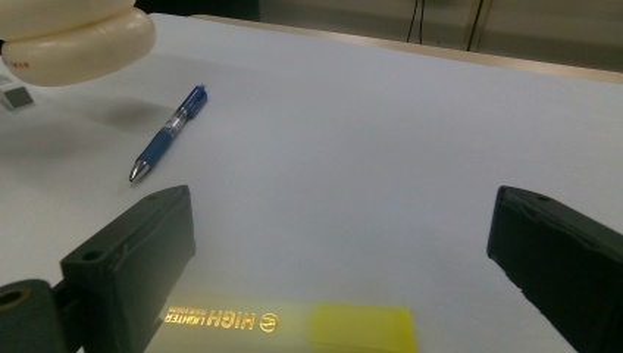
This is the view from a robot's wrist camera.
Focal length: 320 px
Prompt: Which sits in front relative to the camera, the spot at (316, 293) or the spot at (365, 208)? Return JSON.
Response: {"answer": "spot at (316, 293)"}

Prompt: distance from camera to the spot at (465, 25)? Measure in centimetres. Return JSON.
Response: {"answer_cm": 128.7}

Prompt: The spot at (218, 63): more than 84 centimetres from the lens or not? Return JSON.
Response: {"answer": false}

